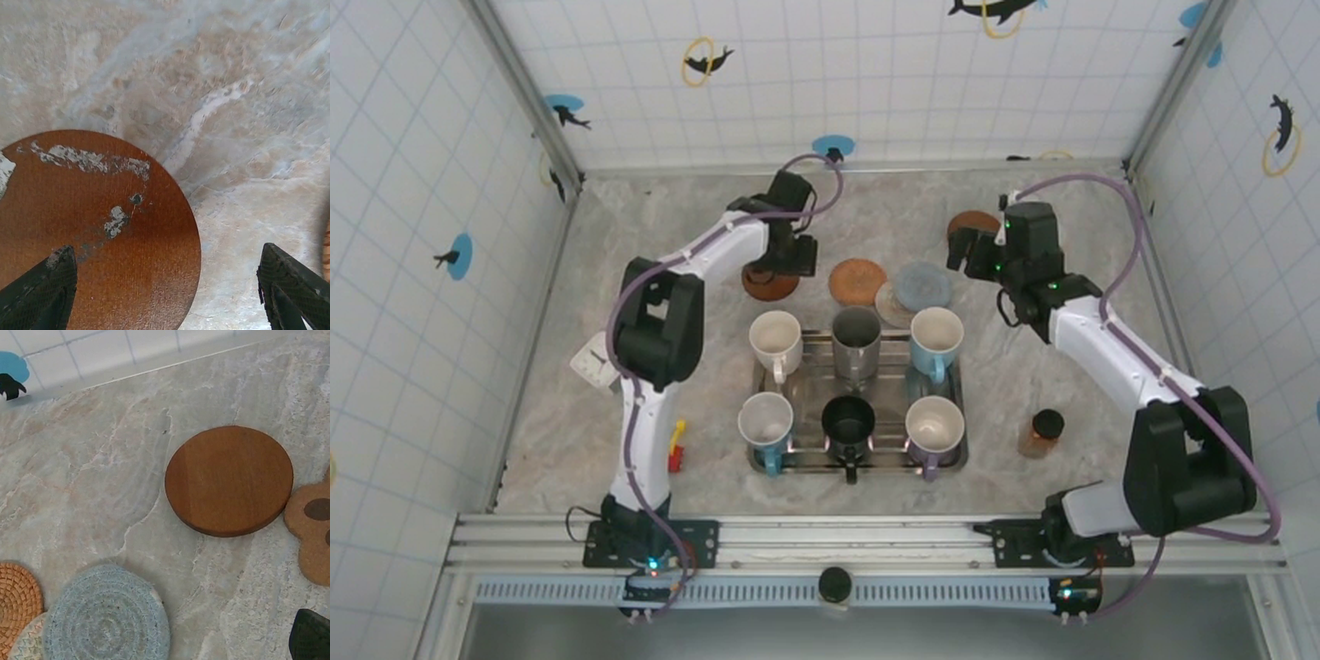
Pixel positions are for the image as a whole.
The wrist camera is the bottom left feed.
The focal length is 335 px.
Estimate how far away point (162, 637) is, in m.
0.25
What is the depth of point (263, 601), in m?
0.25
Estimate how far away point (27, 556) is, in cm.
33.5
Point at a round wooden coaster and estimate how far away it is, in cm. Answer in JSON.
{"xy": [228, 479], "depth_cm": 29.0}
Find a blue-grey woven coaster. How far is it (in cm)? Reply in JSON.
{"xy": [106, 634], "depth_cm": 25.9}
